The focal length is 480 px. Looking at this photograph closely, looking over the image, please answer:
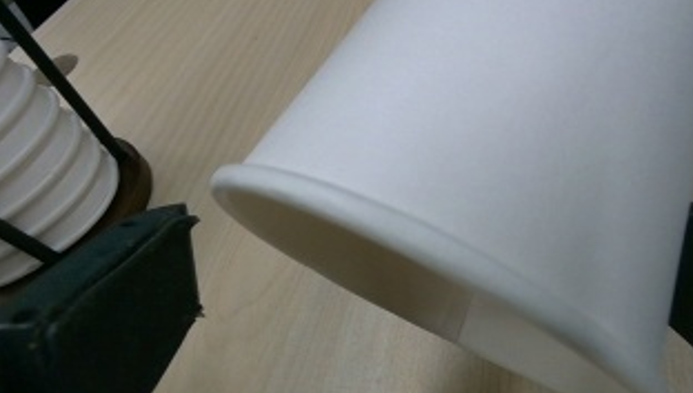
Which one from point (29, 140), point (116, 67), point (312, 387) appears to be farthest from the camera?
point (116, 67)

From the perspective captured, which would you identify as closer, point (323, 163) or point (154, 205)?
point (323, 163)

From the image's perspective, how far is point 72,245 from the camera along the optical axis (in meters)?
0.229

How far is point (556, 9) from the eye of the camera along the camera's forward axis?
0.064 m

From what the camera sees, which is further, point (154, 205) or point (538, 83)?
point (154, 205)

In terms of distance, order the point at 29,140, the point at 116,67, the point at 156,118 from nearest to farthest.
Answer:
the point at 29,140 < the point at 156,118 < the point at 116,67

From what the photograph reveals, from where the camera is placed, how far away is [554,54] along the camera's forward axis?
2.42 inches

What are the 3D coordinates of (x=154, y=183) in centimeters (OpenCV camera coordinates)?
(-9.9, -0.7, 26.0)

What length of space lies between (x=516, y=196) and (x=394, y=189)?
0.014 metres

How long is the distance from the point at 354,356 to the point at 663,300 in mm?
119

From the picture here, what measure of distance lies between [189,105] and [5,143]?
0.112m

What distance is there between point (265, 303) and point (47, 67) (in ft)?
0.471

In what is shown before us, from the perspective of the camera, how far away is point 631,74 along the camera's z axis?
0.063m

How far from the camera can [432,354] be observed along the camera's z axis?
0.157 metres

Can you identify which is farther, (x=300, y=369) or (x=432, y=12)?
(x=300, y=369)

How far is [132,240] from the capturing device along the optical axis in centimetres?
7.2

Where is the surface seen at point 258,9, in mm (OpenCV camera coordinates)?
(-62, -134, 350)

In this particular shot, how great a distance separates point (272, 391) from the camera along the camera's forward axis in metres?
0.167

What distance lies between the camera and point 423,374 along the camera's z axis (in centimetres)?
15.4

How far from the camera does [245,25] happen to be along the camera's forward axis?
0.341 meters

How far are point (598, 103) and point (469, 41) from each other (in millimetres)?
19

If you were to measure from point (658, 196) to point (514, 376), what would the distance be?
9.8cm

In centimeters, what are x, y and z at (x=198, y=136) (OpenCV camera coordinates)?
(-8.1, -3.3, 27.4)
